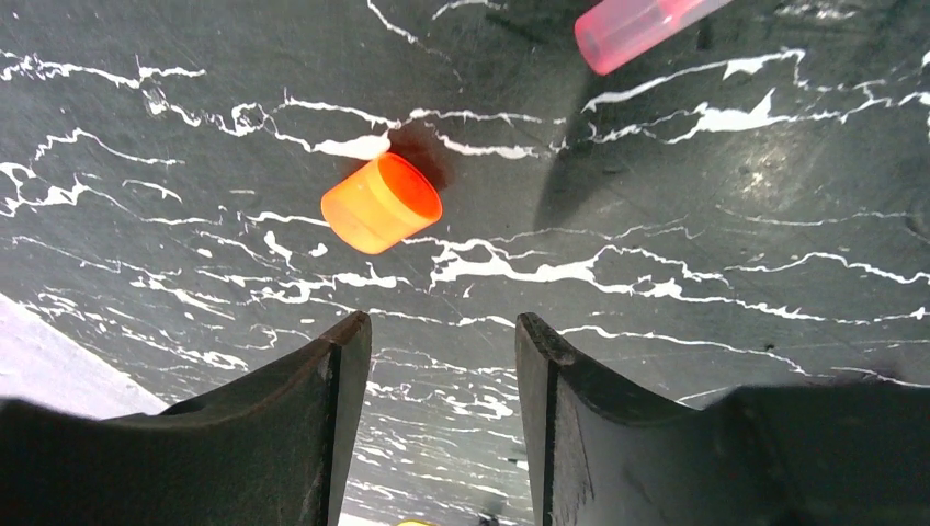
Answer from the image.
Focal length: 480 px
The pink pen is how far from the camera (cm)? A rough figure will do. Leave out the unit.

9

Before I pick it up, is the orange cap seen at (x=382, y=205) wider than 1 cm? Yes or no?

Yes.

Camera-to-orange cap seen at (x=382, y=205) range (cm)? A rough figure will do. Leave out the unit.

14

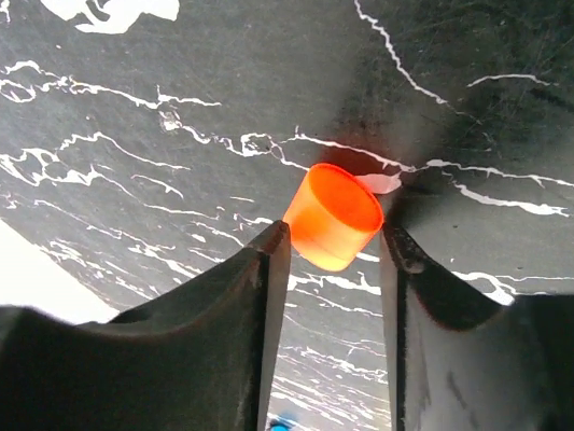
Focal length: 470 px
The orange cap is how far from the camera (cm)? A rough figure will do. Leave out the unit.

13

